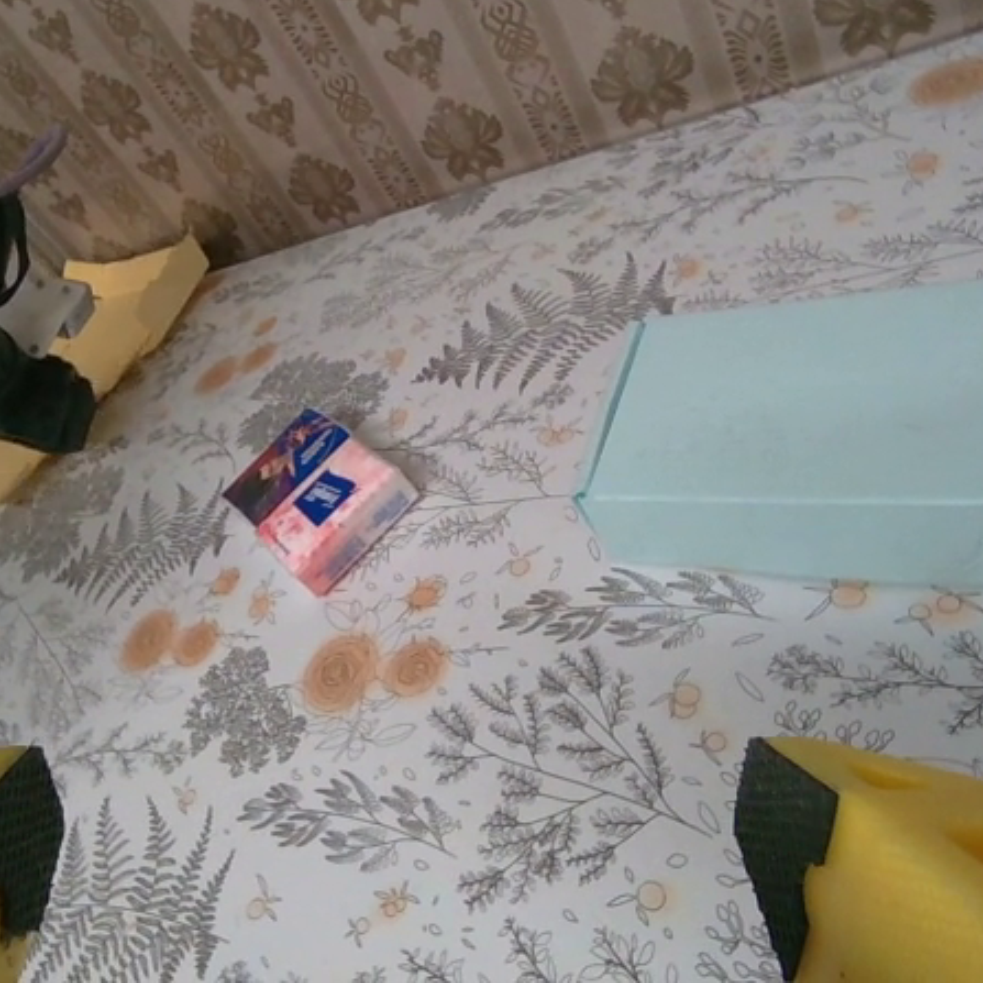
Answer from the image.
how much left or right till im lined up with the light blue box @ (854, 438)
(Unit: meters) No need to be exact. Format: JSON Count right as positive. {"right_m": 0.16}
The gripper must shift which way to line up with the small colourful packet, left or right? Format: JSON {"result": "left"}
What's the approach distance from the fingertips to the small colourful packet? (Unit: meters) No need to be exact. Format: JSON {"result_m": 0.33}
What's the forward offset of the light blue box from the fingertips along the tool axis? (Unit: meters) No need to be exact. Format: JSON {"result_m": 0.19}
